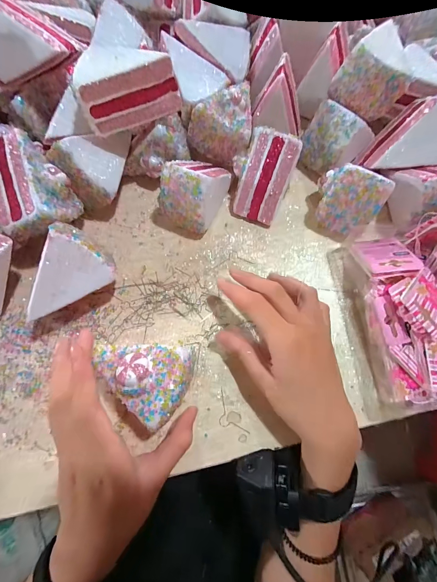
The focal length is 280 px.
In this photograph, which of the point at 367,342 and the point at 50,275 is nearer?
the point at 50,275

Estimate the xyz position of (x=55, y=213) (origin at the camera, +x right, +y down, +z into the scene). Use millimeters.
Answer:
(-148, -70, 258)

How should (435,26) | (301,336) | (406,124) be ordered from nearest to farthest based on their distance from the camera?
(301,336) < (406,124) < (435,26)

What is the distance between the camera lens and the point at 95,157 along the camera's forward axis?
0.931 ft

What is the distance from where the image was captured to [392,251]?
0.914 feet

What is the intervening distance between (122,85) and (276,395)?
11.50 inches

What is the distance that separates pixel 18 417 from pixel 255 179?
0.323 metres

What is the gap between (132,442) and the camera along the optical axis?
0.823ft

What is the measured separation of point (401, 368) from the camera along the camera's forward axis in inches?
9.95

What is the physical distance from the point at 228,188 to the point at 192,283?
119 millimetres

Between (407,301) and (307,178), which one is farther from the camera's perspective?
(307,178)

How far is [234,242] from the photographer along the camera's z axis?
314 mm

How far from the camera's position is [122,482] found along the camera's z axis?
0.658ft

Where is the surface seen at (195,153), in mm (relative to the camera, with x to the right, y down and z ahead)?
(-28, -165, 340)

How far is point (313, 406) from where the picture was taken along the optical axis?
0.714 ft

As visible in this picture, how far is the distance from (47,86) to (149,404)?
0.346 meters

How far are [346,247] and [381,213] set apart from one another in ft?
0.233

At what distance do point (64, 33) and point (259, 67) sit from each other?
202mm

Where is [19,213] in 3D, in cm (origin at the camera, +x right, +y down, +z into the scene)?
(-17.5, -6.8, 25.0)

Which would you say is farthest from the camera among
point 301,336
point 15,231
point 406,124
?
point 406,124

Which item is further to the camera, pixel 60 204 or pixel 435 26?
pixel 435 26

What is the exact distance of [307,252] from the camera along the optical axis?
30.9 cm

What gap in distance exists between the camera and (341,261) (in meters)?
0.305
